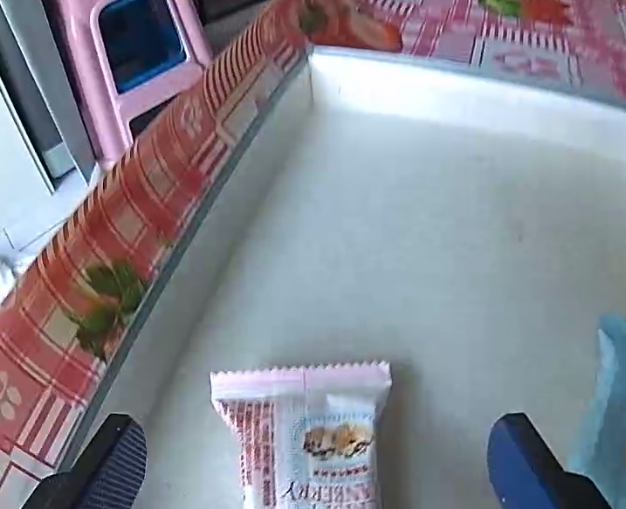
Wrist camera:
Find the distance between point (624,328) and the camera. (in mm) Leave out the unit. 179
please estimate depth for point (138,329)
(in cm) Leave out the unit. 17.1
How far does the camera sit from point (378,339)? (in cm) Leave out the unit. 19.7
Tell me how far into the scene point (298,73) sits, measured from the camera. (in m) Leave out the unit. 0.272
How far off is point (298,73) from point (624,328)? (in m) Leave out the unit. 0.199
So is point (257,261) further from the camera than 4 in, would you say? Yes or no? yes
